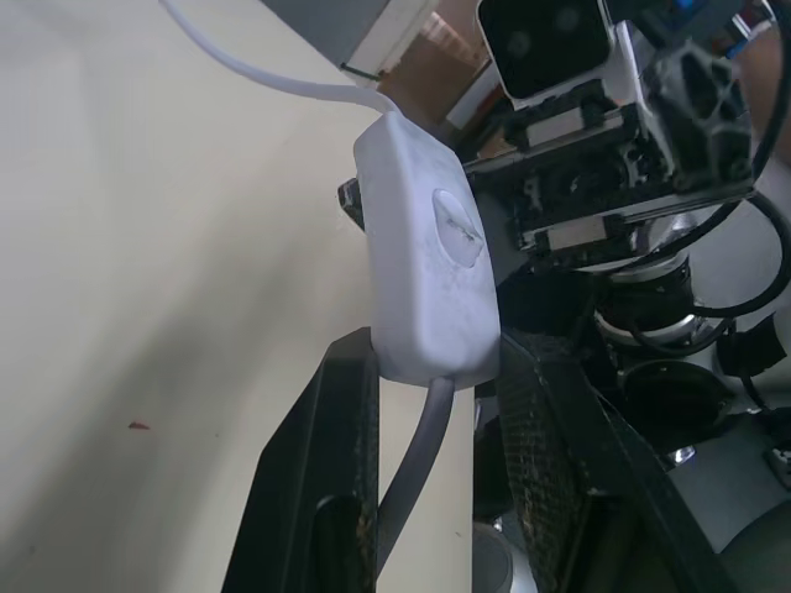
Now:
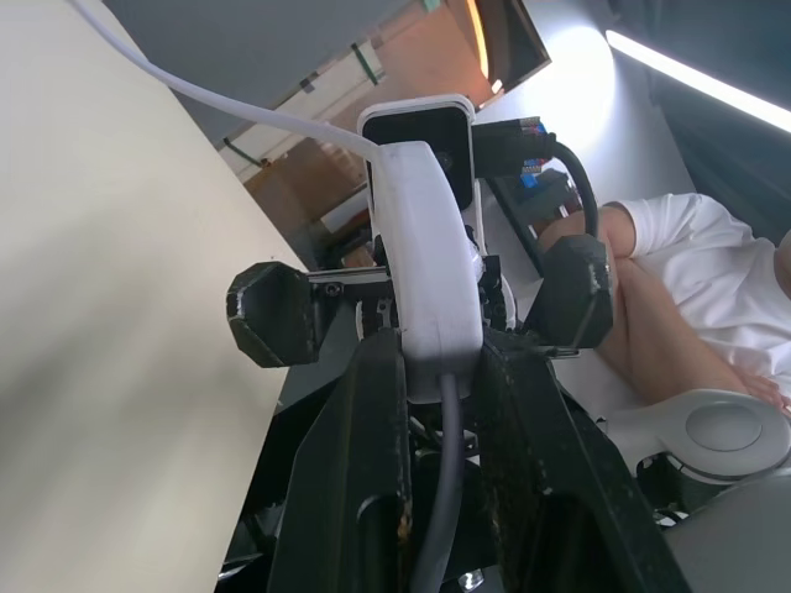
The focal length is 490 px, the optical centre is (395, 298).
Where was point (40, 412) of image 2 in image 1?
[296, 376]
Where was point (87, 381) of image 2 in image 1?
[321, 342]
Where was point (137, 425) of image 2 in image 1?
hidden
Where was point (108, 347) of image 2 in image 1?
[327, 308]
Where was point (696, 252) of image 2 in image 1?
out of view
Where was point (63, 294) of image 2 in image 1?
[279, 270]
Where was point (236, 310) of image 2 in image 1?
moved
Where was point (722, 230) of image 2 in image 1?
out of view
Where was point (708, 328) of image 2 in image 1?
out of view
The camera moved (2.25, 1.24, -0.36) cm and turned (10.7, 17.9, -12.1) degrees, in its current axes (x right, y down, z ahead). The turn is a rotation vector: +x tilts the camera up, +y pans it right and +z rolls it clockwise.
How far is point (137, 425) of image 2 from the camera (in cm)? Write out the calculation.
Same point in image 1: hidden, so can't triangulate
Estimated depth ~ 24.6 cm
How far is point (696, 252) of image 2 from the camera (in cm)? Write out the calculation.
Same point in image 1: out of view, so can't triangulate
Estimated depth ~ 87.0 cm
